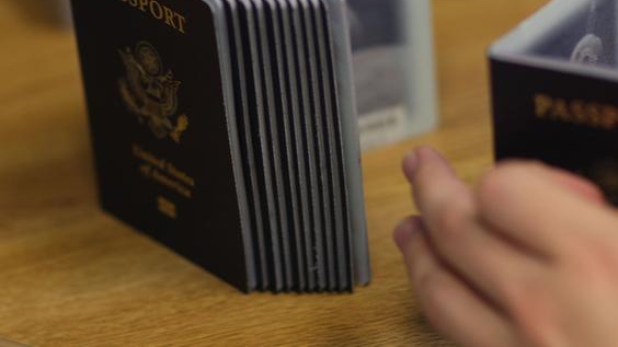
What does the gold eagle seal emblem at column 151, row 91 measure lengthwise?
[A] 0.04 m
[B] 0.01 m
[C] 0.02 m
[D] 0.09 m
[A] 0.04 m
